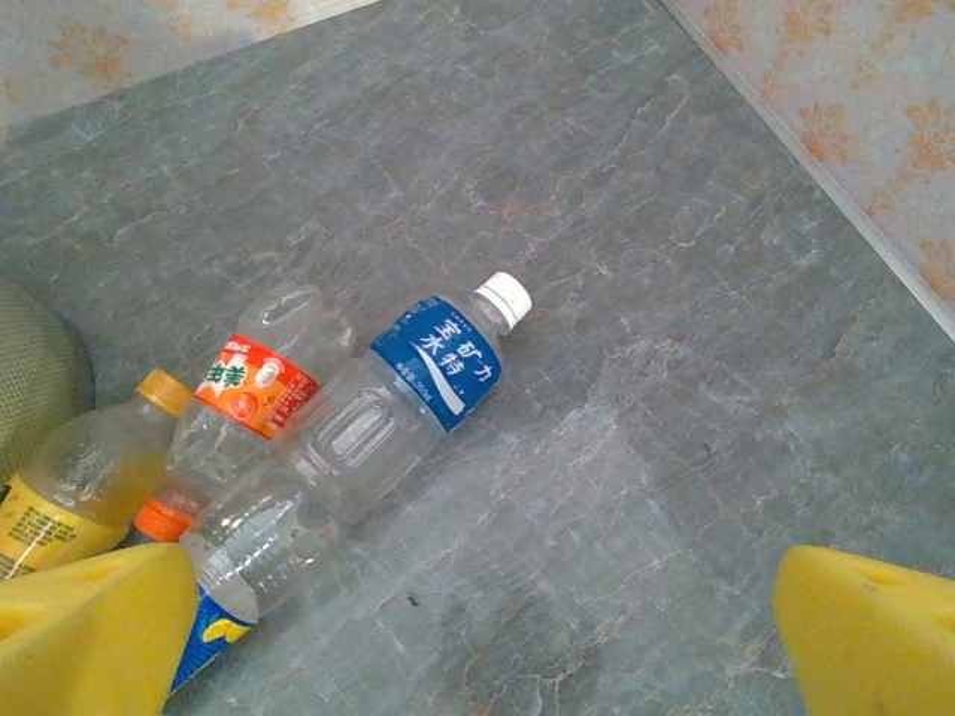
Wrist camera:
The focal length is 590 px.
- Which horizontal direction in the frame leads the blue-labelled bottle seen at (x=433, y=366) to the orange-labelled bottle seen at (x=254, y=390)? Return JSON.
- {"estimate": "left"}
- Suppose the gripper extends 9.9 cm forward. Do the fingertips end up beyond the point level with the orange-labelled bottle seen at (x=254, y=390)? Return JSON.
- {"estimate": false}
